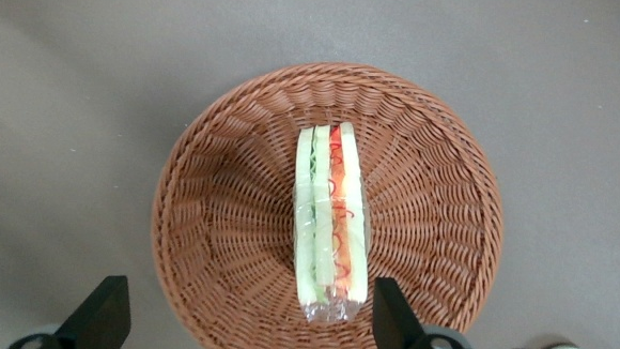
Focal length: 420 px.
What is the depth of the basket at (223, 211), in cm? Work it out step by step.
Actual size ≈ 29.0 cm
Opposite edges: (172, 307), (475, 140)
Size in pixels = √((475 − 172)² + (307 − 140)²) = 346 px
Depth = focal length × actual size / size in pixels = 420 × 29.0 / 346 = 35.2 cm
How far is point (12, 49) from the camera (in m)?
0.380
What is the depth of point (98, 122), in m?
0.390
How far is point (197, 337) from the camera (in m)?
0.363
